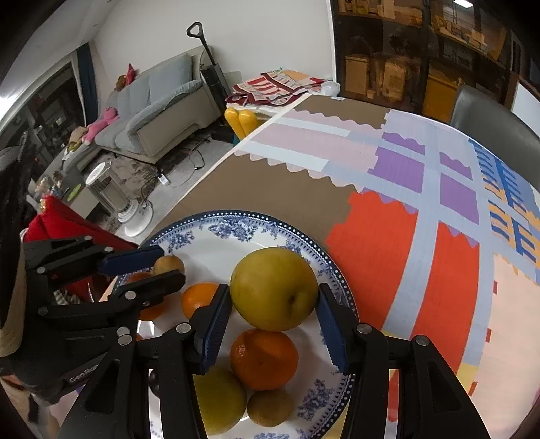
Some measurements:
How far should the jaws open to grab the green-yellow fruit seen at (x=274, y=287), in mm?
48mm

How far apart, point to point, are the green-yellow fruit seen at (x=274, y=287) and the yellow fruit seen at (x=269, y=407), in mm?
73mm

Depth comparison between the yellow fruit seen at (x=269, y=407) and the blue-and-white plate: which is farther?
the blue-and-white plate

